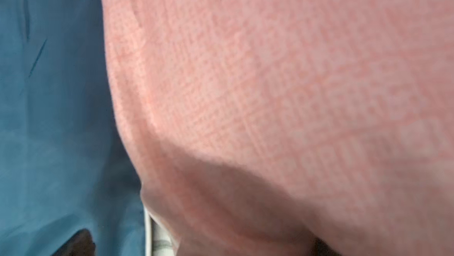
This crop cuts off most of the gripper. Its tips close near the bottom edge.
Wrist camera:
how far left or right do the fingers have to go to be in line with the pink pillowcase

Roughly 0.030 m right.

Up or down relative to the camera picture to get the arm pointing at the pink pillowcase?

Up.

